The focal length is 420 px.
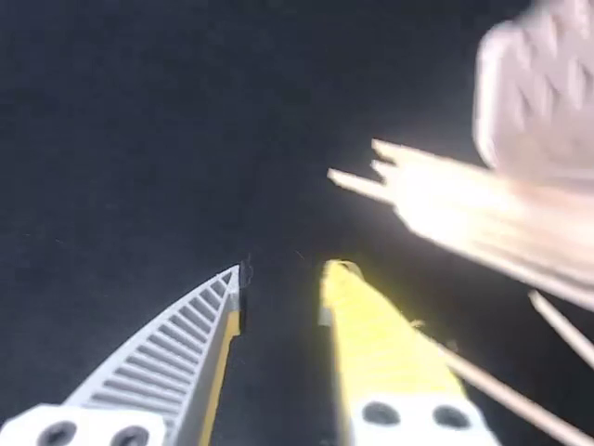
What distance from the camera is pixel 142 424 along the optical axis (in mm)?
69

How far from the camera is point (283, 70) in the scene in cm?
19.7

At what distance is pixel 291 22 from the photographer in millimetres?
198

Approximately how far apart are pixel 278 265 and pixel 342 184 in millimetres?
48

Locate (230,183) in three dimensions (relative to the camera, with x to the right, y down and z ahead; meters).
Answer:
(-0.026, -0.016, 0.194)

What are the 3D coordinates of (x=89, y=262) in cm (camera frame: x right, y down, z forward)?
(-8.8, 2.0, 18.9)

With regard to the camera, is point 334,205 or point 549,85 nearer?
point 549,85

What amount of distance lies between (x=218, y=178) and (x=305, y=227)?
46 mm

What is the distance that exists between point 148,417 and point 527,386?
19.0 centimetres

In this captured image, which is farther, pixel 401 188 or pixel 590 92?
pixel 401 188

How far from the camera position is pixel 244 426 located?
0.190 metres

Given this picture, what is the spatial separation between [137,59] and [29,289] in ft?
0.372

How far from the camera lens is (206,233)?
0.631 ft

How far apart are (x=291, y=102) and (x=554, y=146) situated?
0.110 m

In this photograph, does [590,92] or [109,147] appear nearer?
[590,92]

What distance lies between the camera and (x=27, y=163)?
0.189 metres

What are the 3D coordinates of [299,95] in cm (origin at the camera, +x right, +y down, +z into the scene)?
(0.6, -5.7, 19.7)

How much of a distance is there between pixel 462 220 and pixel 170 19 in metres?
0.163

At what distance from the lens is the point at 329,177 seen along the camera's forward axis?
19.6cm

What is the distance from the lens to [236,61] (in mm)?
196

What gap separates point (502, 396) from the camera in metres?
0.193
